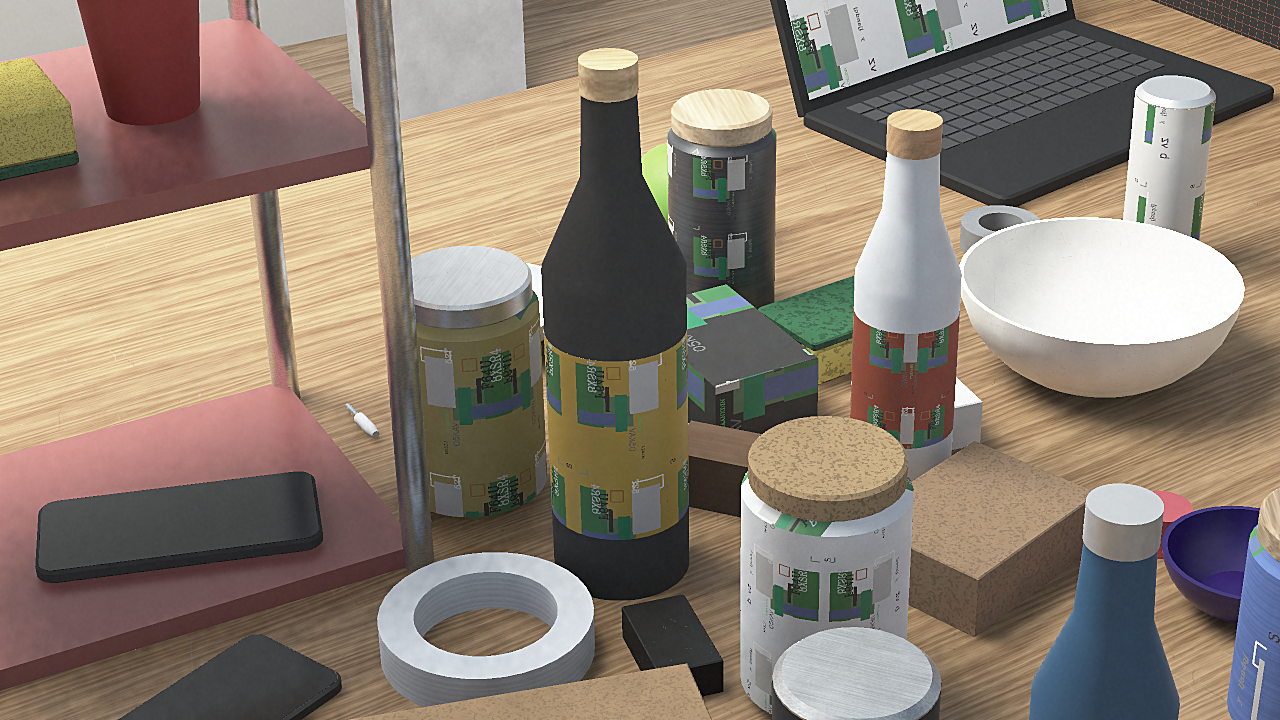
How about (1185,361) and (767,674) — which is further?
(1185,361)

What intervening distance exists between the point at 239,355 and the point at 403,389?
315 millimetres

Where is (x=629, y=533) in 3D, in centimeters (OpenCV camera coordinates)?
(-0.6, 9.3, 118.8)

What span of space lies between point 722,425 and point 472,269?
0.193 meters

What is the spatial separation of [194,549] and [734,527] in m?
0.305

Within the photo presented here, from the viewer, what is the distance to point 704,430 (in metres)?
1.298

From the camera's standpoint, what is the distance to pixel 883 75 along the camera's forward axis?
1822mm

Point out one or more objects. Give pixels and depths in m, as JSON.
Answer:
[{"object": "bowl", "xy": [1099, 303], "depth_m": 1.471}]

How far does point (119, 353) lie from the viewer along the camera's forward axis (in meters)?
1.468

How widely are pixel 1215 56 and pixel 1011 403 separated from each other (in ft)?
2.103

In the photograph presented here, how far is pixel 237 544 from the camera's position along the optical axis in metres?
1.228

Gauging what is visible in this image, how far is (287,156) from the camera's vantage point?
1.106 meters

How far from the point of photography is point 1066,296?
4.836 feet

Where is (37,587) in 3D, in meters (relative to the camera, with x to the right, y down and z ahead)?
(-0.330, 0.125, 1.209)

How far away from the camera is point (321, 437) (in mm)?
1343

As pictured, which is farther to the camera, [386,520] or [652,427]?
[386,520]

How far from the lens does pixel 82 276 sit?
1.569m

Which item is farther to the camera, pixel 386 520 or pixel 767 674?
pixel 386 520
